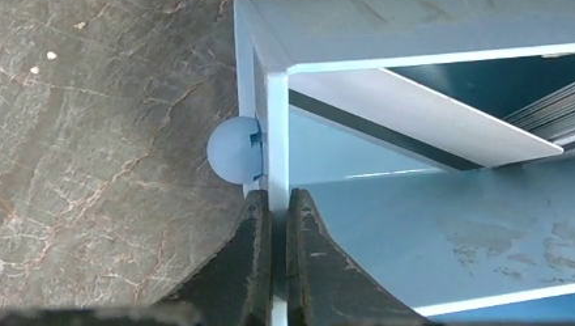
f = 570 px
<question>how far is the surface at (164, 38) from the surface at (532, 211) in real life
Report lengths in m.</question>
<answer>Approximately 0.134 meters.</answer>
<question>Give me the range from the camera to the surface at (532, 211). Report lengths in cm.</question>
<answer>The depth is 18.9 centimeters.</answer>
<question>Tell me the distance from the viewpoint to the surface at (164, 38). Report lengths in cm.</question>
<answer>It's 17.9 centimeters away.</answer>
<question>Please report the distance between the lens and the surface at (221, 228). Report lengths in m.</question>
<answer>Looks like 0.220 meters.</answer>
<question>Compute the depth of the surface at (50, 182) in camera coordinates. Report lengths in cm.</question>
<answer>Around 19.8 centimeters.</answer>
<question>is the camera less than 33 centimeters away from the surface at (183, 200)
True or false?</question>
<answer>true</answer>
